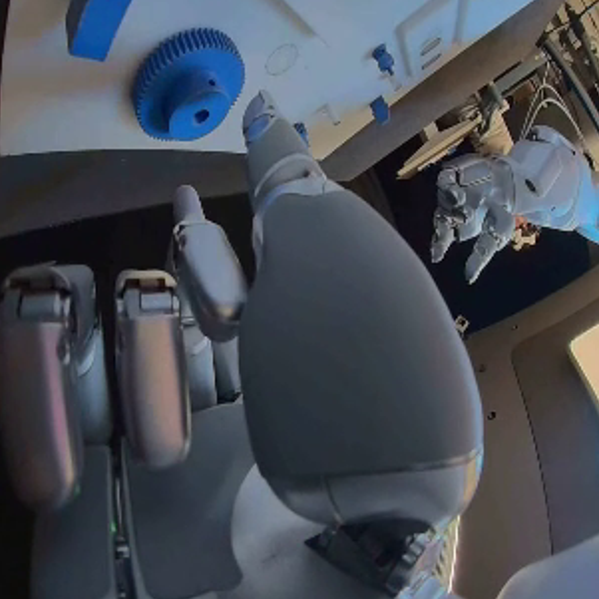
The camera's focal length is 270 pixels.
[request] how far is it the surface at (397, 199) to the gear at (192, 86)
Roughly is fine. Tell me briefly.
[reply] Going straight from the surface at (397, 199) to the gear at (192, 86) covers 267 cm.
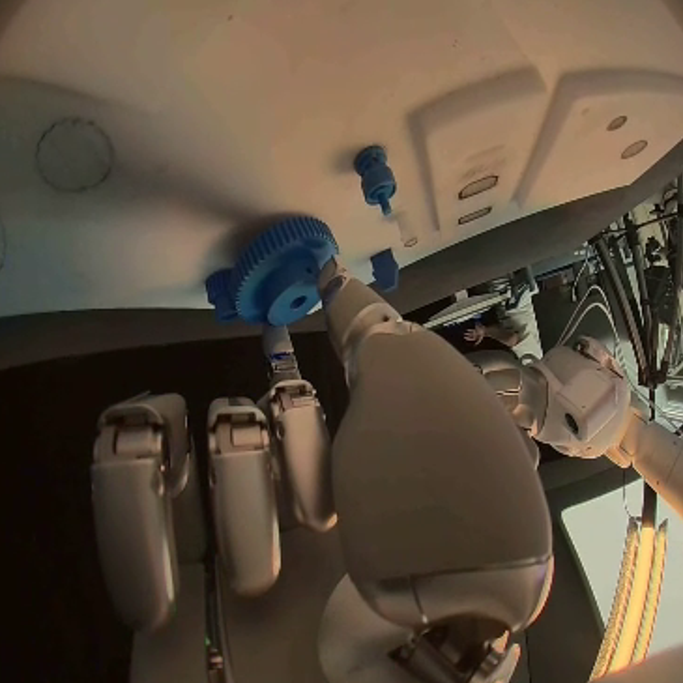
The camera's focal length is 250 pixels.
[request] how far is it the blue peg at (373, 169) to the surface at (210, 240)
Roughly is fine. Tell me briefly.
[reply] Going straight from the blue peg at (373, 169) to the surface at (210, 240) covers 8 cm.
